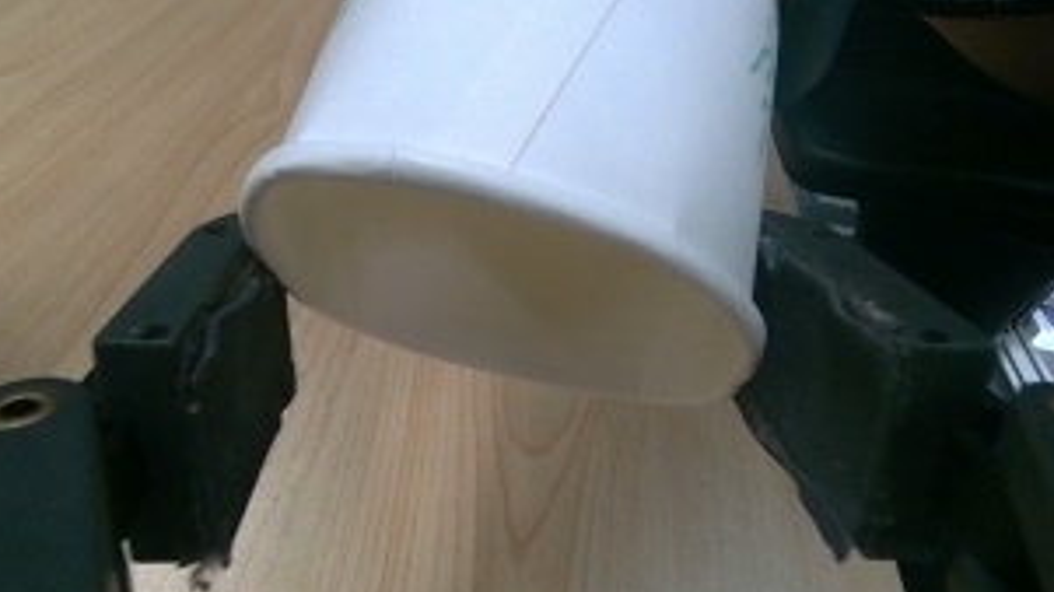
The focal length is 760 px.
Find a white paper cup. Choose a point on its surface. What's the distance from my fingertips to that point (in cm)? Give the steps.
Where the fingertips would meet: pixel (530, 287), depth ~ 11.2 cm
White paper cup: pixel (502, 201), depth ~ 6.4 cm
Forward = object depth - fingertip depth = 6.4 - 11.2 = -4.8 cm
Right of the fingertips ~ -0.7 cm
Down from the fingertips ~ -0.8 cm
Total distance = sqrt(forward**2 + right**2 + down**2) = sqrt((-4.8)**2 + (-0.7)**2 + (-0.8)**2) = 4.9 cm
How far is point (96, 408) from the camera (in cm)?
7.2
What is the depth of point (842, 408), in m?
0.078
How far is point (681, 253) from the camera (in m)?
0.066
